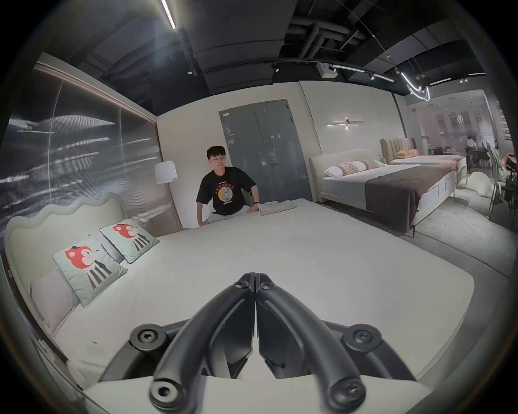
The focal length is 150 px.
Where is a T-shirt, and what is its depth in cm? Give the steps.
Position in the image: (224, 189)
Edges: (214, 209), (236, 167)
Size in pixels = √((236 − 214)² + (209 − 167)²) = 47 px
True size ≈ 51.5 cm
Distance = focal length × true size / size in pixels = 150 × 51.5 / 47 = 164.4 cm
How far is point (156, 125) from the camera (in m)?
2.531
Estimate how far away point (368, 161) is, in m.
2.551
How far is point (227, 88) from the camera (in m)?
2.438
